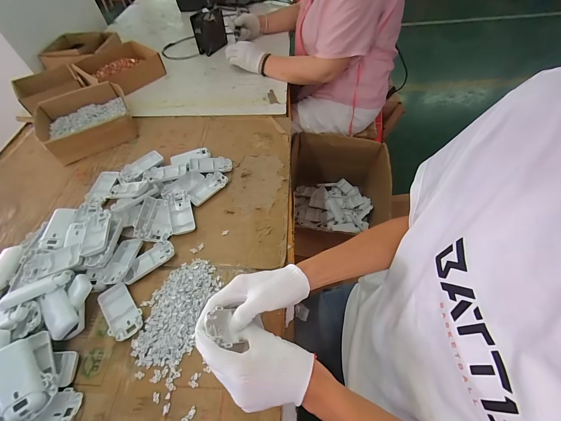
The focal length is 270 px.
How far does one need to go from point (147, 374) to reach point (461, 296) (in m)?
0.425

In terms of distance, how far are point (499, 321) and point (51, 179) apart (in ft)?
2.810

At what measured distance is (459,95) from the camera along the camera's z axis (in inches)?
65.69

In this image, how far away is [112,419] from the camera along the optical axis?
0.366 m

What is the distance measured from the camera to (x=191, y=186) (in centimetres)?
58.7

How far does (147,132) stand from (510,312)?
0.784 metres

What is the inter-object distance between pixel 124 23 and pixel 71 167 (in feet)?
2.722

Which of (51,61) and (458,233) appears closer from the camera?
(458,233)

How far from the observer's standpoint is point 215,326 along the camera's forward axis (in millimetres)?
345

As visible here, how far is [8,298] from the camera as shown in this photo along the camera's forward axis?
405mm

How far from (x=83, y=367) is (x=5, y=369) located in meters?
0.086

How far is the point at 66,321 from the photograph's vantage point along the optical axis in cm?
40.1

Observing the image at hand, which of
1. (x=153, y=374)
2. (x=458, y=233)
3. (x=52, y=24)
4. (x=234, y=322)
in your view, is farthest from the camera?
(x=52, y=24)

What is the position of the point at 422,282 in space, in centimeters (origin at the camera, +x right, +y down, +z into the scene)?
(17.4, 8.8, 32.5)

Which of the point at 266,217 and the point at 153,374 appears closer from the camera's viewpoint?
the point at 153,374

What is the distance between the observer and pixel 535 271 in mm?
199

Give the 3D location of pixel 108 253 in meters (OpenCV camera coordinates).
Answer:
(-0.296, 0.074, 0.458)

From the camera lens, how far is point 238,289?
1.175ft

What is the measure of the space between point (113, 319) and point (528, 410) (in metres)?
0.508

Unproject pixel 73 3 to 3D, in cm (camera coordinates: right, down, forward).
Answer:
(-87.9, -87.9, 113.0)

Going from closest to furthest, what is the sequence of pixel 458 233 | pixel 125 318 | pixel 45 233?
pixel 458 233 < pixel 125 318 < pixel 45 233

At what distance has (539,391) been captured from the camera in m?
0.190
